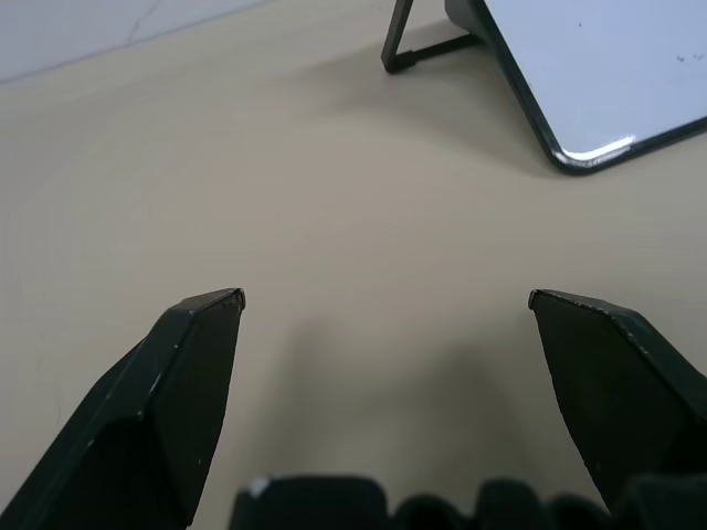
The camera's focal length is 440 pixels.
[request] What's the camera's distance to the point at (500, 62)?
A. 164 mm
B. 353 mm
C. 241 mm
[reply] A. 164 mm
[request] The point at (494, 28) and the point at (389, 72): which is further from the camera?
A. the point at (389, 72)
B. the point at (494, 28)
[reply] A. the point at (389, 72)
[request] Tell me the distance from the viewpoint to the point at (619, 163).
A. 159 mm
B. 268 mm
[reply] A. 159 mm
